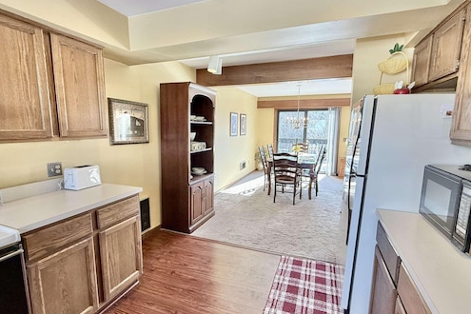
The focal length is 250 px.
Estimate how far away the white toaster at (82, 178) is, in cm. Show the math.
Endpoints: (62, 180), (100, 175)
True size ≈ 33.3 cm
Size in the image = √((100 - 62)² + (180 - 175)²) = 38 px
Depth = focal length × true size / size in the image = 250 × 33.3 / 38 = 219.1 cm
